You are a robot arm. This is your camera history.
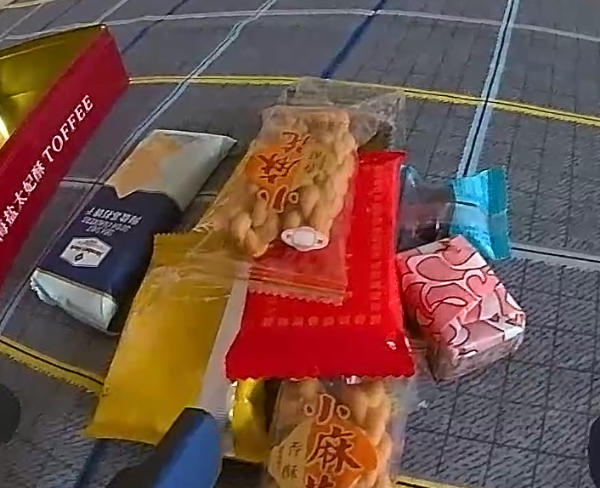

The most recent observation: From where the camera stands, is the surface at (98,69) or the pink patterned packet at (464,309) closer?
the pink patterned packet at (464,309)

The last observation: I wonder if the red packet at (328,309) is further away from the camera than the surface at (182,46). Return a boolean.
false

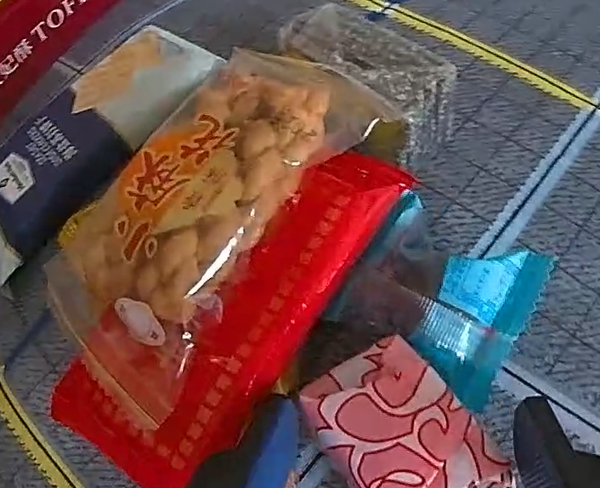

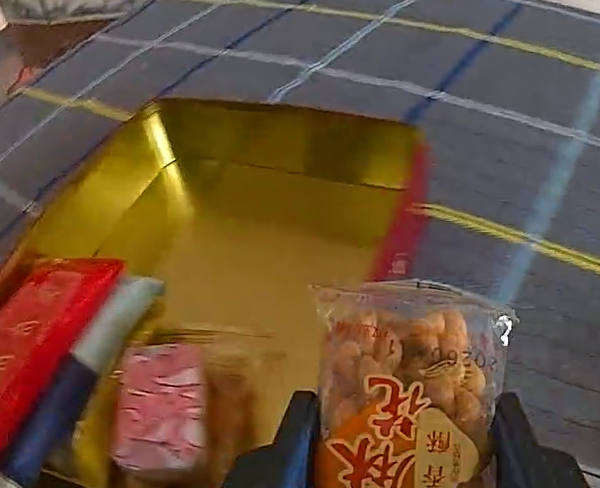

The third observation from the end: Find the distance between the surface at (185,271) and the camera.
about 21.3 centimeters

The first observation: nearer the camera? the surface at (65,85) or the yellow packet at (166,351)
the yellow packet at (166,351)

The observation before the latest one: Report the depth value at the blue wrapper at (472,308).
about 12.3 centimeters

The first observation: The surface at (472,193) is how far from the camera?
about 20.6 centimeters

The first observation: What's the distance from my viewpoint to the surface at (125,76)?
about 36.8 centimeters

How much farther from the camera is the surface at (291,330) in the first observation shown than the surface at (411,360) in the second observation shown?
5.1 centimeters

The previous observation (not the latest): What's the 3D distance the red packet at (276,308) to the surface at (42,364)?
about 9.8 centimeters

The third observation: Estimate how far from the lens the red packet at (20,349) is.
about 19.3 centimeters

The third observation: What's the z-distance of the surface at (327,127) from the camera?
about 26.7 centimeters

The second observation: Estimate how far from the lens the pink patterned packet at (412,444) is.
about 10.7 centimeters

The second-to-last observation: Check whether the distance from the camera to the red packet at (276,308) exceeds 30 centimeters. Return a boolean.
false

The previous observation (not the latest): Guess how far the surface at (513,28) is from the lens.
about 19.8 centimeters

